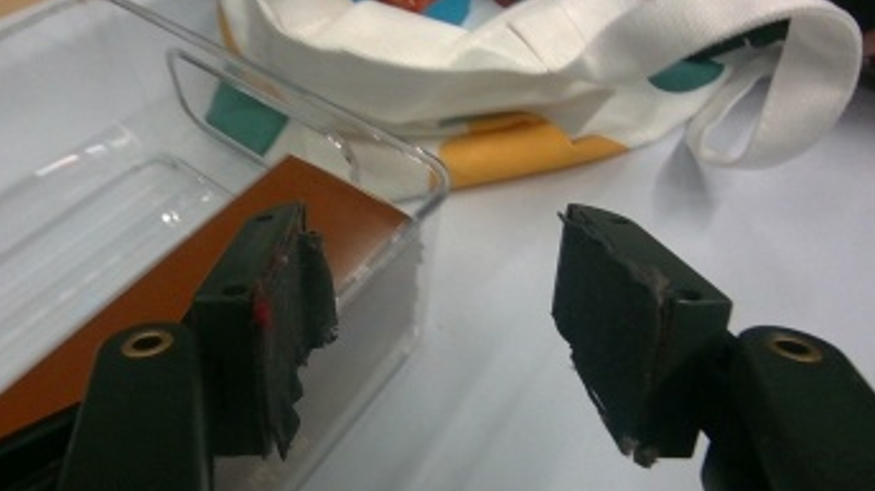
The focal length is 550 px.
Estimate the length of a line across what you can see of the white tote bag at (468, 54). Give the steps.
Physical size ~ 20.1 cm
Edge pixels: (245, 54), (858, 54)
Apparent size = 858 - 245 = 613 px
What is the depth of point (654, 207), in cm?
23.5
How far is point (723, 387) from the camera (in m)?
0.07
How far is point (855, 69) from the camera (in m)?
0.18
